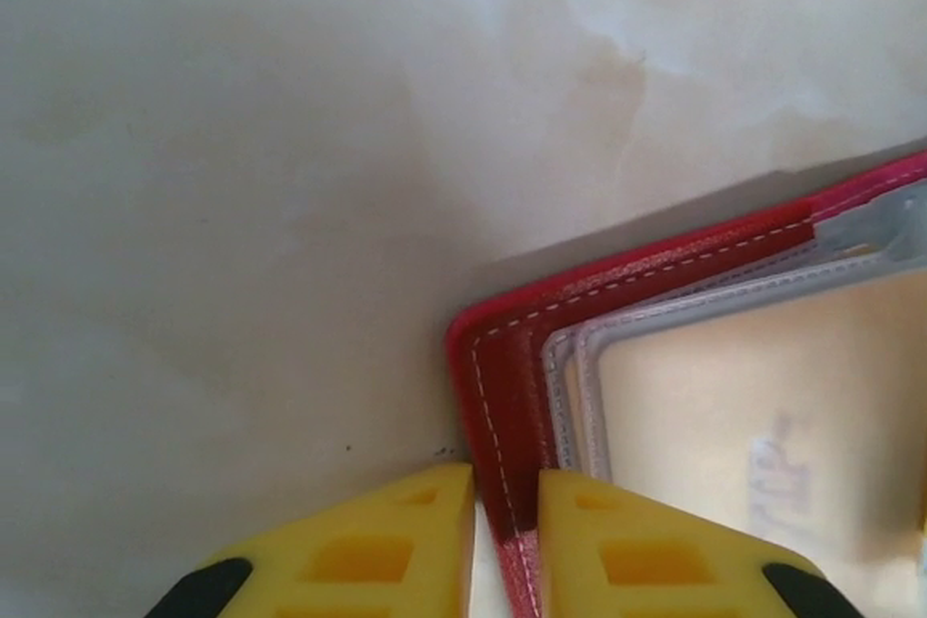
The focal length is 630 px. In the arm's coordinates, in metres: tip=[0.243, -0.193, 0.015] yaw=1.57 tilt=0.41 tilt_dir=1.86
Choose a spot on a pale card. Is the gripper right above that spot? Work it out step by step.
Pale card: pixel (754, 406)
Where the gripper would land: (508, 497)
Gap right in the image ≈ 0.039 m
Gap up in the image ≈ 0.010 m
Image right, in the arm's axes = (cos(yaw), sin(yaw)) = (cos(1.57), sin(1.57)) = (0.001, 1.000)
Image up, in the arm's axes = (-sin(yaw), cos(yaw)) = (-1.000, 0.001)
Move = gap right * image right + gap up * image up = 0.039 * (0.001, 1.000) + 0.010 * (-1.000, 0.001) = (-0.010, 0.039) m
Target = tip + move = (0.243, -0.193) + (-0.010, 0.039) = (0.233, -0.154) m
Distance to move = sqrt((-0.010)^2 + 0.039^2) = 0.040 m
Lined up (within 0.02 m)? 0.040 >= 0.02, so no
